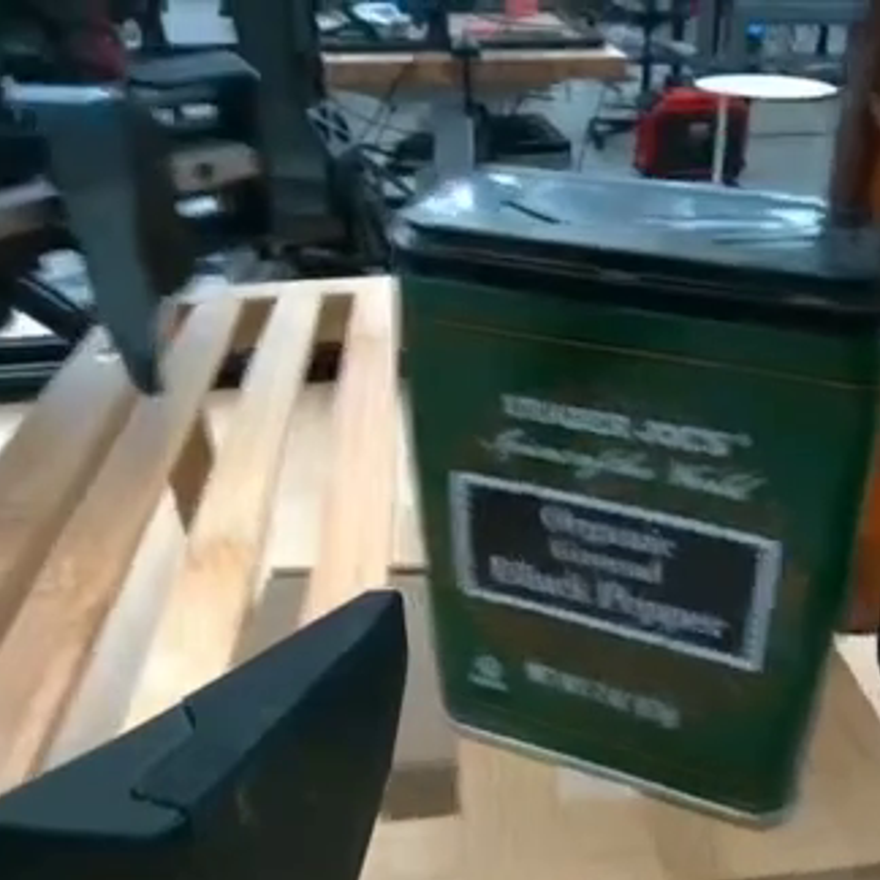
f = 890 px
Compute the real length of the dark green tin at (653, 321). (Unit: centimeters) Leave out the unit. 8.5
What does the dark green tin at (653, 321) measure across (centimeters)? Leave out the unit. 5.6
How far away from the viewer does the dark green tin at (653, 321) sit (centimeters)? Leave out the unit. 9.5
